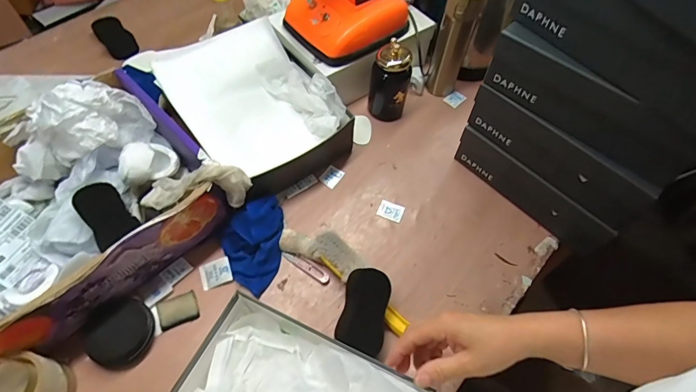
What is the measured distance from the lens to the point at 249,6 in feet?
2.871

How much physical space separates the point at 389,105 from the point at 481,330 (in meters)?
0.519

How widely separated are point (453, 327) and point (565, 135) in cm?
37.0

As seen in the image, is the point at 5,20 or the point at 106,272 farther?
the point at 5,20

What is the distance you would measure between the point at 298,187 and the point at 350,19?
32.5 centimetres

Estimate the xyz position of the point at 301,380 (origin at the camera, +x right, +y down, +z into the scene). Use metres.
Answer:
(-0.061, 0.241, 0.520)

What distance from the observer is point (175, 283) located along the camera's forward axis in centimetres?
64.2

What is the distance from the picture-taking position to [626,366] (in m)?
0.374

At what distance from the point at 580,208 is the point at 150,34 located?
106.3 cm

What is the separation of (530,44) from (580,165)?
196 mm

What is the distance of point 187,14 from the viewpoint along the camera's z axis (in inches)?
40.92

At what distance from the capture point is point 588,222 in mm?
652

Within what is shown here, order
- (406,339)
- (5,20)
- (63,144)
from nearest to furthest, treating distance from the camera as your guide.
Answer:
(406,339)
(63,144)
(5,20)

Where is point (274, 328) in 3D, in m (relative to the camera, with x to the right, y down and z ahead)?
(-0.108, 0.194, 0.584)

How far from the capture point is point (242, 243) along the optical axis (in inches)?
26.23

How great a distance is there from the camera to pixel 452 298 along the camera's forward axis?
648 mm

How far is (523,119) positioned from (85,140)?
677 millimetres

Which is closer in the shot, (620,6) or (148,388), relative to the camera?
(620,6)

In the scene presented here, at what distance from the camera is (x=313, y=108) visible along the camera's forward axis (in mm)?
735

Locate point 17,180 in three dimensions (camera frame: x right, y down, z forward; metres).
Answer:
(-0.548, -0.026, 0.659)

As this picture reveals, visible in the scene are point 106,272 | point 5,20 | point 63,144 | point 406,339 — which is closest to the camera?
point 406,339

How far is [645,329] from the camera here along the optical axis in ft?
1.227

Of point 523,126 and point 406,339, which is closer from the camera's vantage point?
point 406,339
